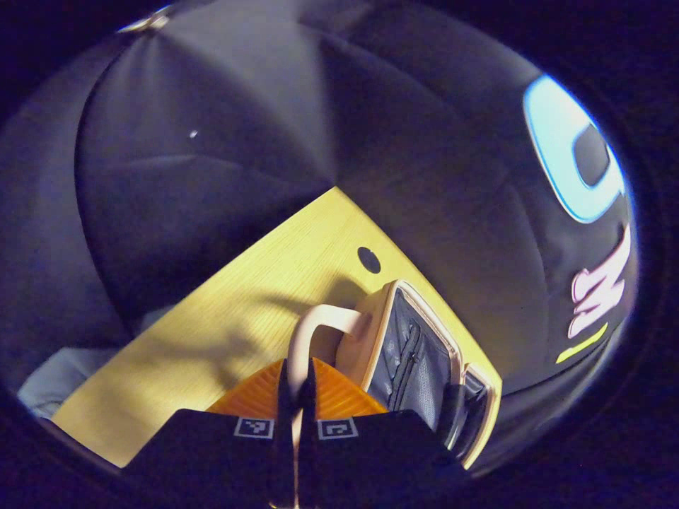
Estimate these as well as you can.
From this vantage point, how far off is point (355, 375) in mm? Answer in JSON.
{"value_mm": 160}
Identify whichever of point (463, 215) and point (429, 331) lies farther from the camera. Answer in JSON.
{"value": "point (463, 215)"}
How far from point (463, 215) is point (431, 362) in mm? Answer in JSON.
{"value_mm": 264}
Between point (385, 141) and point (137, 378), which is at greater depth? Answer in JSON.
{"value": "point (385, 141)"}
Is point (431, 362) located more distant from the camera compared to point (295, 359)? Answer in JSON.
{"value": true}
What is the distance between point (355, 375) and point (295, 359), measured point to point in mm? Answer in JSON.
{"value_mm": 70}
Estimate the distance that separates point (429, 331) and point (385, 141). Use mm. Answer in JSON.
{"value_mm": 321}
